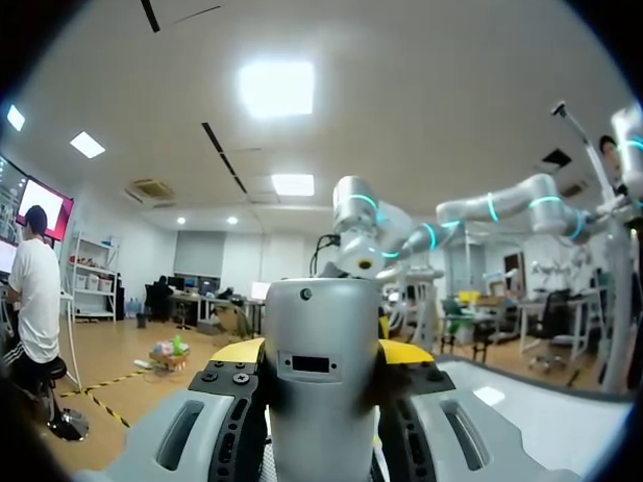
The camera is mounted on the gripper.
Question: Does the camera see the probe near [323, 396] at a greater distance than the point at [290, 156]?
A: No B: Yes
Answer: A

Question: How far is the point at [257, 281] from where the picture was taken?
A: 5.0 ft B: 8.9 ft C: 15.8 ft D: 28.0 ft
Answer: C

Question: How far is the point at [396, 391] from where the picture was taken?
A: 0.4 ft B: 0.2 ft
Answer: B

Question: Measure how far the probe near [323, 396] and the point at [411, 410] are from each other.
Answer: 0.1 ft.

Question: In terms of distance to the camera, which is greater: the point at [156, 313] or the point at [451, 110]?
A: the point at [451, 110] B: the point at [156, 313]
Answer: B

